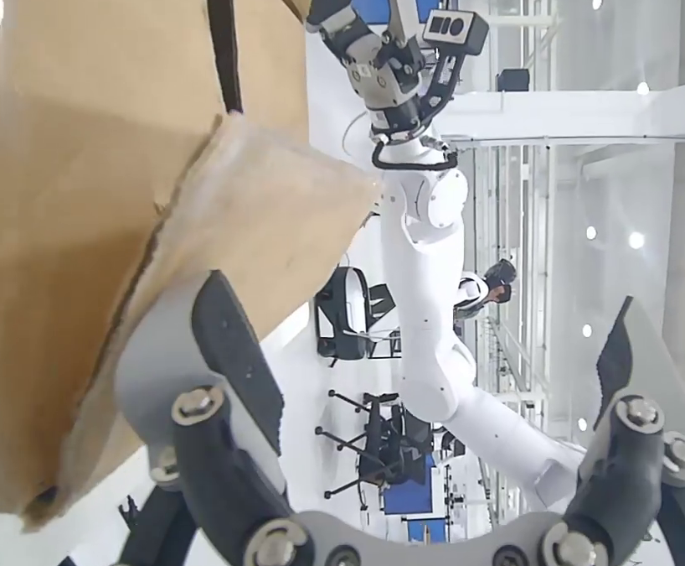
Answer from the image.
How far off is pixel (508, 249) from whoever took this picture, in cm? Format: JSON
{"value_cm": 695}
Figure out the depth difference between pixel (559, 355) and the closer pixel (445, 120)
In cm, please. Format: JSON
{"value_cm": 130}
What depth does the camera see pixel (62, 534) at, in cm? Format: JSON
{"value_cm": 31}
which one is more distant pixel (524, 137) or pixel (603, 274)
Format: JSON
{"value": "pixel (603, 274)"}
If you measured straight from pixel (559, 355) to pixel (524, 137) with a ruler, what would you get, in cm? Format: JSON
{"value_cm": 402}
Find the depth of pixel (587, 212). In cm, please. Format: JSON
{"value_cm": 629}
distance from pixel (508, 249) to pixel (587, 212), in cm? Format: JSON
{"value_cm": 150}
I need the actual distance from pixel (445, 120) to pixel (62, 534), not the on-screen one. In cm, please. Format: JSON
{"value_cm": 598}
